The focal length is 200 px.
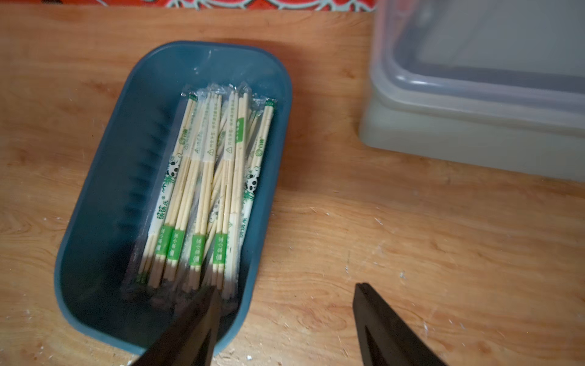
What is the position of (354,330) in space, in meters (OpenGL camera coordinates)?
(0.062, -0.129, -0.188)

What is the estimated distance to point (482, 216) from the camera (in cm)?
19.6

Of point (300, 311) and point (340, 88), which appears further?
point (340, 88)

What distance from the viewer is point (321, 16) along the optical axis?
278 mm

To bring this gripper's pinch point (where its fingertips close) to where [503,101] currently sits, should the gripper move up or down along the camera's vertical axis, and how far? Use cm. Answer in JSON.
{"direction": "up", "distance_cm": 8.7}

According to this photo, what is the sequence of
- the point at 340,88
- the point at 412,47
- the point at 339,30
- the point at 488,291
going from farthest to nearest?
1. the point at 339,30
2. the point at 340,88
3. the point at 488,291
4. the point at 412,47

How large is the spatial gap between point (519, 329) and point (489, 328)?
0.023 meters

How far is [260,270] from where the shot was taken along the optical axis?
8.25 inches

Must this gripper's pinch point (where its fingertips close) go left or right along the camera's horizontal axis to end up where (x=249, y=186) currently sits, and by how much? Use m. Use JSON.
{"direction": "left", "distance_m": 0.040}

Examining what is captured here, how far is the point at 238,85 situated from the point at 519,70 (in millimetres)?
240

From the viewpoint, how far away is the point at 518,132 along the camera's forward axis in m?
0.124

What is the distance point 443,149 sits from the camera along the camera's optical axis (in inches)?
6.91

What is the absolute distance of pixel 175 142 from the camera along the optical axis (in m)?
0.255

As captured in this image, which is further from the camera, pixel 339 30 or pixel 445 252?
pixel 339 30

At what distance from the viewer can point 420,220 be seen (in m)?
0.202

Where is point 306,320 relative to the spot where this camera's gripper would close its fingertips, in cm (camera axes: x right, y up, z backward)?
(1.8, -7.5, -9.9)

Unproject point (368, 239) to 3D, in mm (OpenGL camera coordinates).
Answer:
(82, -56, -204)

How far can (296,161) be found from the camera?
0.234m

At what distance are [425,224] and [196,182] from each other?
0.244 m

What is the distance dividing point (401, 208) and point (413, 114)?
0.106m

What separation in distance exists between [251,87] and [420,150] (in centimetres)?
19.4

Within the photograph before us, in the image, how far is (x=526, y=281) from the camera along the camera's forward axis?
7.12 inches

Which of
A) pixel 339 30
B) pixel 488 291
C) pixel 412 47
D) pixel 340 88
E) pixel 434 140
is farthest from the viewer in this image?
pixel 339 30

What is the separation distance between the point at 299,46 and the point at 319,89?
0.069 metres

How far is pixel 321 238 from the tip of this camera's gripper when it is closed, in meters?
0.120

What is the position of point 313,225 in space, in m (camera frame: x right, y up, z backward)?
(0.028, -0.046, -0.214)

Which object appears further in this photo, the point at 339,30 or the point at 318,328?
the point at 339,30
